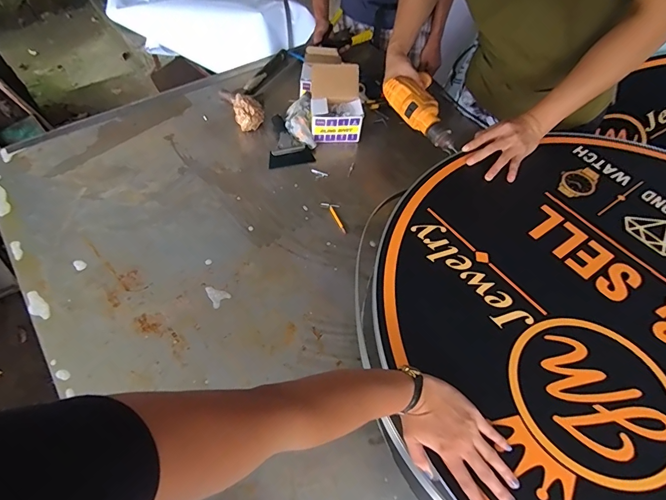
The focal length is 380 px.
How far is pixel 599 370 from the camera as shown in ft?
1.956

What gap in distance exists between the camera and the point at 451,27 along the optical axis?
55.34 inches

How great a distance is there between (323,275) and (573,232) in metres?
0.480

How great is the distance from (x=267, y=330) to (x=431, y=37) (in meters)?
1.211

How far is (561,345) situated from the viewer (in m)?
0.615

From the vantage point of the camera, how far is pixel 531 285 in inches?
26.61

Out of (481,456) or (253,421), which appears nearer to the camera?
(253,421)

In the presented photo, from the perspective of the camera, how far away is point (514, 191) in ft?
2.644

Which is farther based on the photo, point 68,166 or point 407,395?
point 68,166

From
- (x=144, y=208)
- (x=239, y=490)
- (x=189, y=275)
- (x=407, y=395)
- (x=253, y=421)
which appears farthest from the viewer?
(x=144, y=208)

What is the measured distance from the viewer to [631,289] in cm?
69.3

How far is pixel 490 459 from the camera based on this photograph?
481mm

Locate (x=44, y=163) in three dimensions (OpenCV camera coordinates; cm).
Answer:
(-75.6, -22.5, 95.4)

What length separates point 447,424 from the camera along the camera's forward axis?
1.566 ft

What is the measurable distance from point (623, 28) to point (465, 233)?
44.3 centimetres

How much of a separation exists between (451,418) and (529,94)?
849 mm

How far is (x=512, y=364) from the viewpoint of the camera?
587mm

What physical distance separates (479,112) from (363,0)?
1.800ft

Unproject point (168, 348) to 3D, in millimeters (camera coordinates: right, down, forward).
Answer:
(-315, 189, 697)

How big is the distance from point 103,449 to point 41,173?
1019 mm

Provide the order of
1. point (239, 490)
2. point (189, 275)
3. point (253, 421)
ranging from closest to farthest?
point (253, 421), point (239, 490), point (189, 275)

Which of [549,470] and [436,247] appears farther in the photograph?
[436,247]

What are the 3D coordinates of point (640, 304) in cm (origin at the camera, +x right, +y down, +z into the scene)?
(50.3, 9.3, 67.4)
